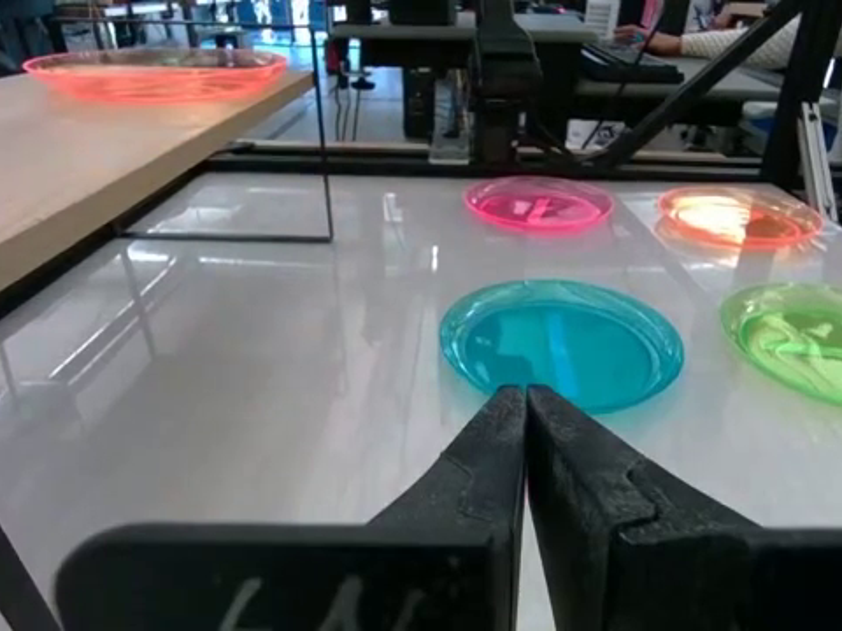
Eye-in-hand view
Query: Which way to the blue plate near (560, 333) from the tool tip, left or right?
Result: right
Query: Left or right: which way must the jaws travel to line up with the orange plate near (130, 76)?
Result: left
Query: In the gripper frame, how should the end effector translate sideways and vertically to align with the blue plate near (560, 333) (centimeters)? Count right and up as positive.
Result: 5.1, -9.2
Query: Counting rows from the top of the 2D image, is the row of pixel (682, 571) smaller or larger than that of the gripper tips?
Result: larger
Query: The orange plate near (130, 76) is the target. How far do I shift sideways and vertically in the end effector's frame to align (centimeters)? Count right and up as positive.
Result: -22.5, 7.9
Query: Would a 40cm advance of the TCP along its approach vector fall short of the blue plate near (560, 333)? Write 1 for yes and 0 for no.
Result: 0
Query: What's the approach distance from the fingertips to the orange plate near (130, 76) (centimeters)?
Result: 28.4
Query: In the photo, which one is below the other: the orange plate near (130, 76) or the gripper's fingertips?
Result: the gripper's fingertips
